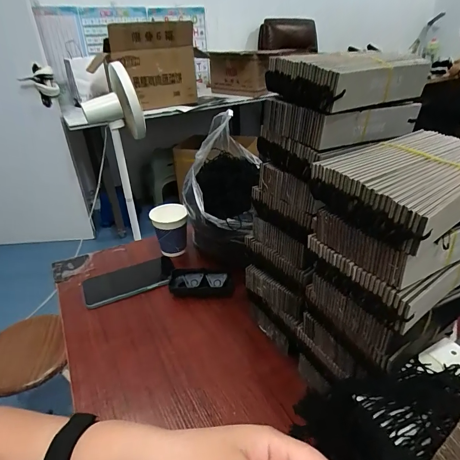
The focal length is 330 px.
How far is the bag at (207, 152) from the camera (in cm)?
59.9
